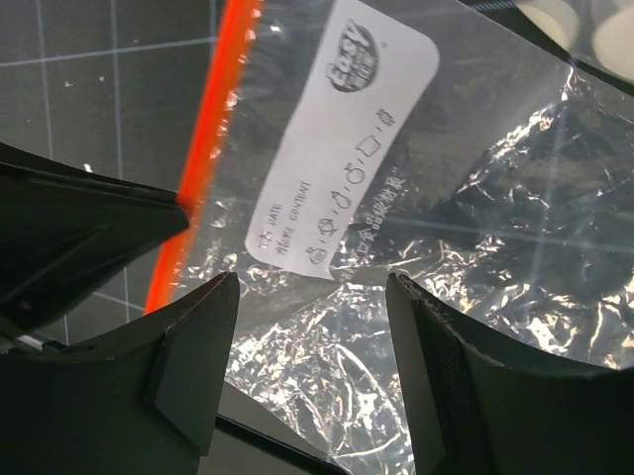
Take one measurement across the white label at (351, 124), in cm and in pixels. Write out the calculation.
Actual span: about 15.9 cm
Edges: (294, 272), (392, 19)
Span in the image = sqrt((392 - 294)^2 + (272 - 19)^2) = 271 px
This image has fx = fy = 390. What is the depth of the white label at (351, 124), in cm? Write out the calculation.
Distance = focal length * actual span / span in the image = 390 * 15.9 / 271 = 22.9 cm
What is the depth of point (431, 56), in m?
0.198
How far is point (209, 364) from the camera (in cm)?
11.2
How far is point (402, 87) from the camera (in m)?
0.207
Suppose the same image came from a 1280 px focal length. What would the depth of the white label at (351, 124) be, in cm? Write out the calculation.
Distance = focal length * actual span / span in the image = 1280 * 15.9 / 271 = 75.1 cm
